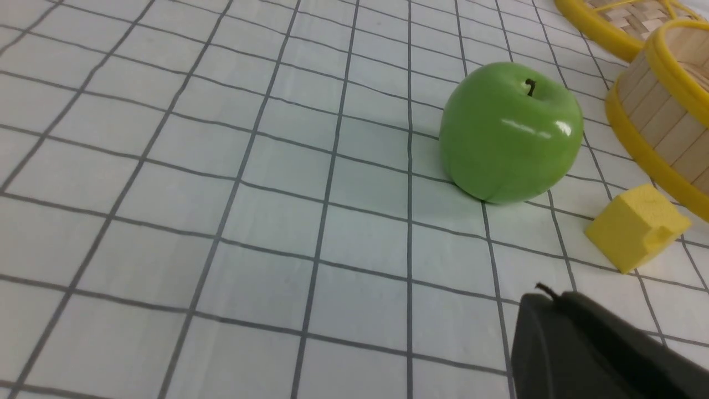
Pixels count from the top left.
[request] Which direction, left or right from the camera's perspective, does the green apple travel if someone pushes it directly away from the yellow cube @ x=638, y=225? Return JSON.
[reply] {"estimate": "left"}
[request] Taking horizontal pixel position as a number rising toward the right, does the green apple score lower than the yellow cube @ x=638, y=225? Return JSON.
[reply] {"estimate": "yes"}
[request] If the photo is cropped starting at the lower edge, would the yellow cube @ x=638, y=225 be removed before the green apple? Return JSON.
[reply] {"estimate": "yes"}
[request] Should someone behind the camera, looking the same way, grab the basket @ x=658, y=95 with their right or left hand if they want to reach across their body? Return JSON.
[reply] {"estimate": "left"}
